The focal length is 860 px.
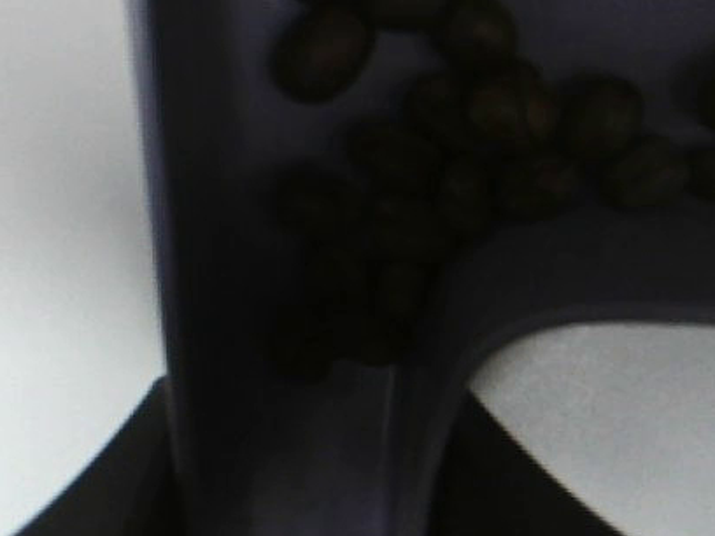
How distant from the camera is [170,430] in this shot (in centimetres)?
10.0

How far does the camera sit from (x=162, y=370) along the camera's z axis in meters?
0.14

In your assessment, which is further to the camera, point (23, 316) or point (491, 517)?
point (23, 316)

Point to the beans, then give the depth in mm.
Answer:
[445, 163], 102 mm

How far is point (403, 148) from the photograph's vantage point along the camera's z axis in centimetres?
10.0

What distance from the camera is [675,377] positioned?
0.384ft

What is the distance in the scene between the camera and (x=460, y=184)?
0.10 meters

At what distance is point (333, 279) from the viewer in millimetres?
109

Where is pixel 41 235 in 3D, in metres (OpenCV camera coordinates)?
(-0.046, -0.005, 0.124)

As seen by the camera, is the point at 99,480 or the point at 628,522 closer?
the point at 99,480

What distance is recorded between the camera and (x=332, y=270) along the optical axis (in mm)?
109

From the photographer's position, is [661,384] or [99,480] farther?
[661,384]

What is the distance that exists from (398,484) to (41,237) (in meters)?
0.06

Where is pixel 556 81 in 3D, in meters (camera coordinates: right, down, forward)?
(0.022, -0.021, 0.097)

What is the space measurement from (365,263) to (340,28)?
3.0cm

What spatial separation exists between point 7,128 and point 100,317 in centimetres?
3.2

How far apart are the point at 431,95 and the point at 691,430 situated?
0.203ft

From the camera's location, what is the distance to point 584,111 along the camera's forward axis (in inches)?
3.80
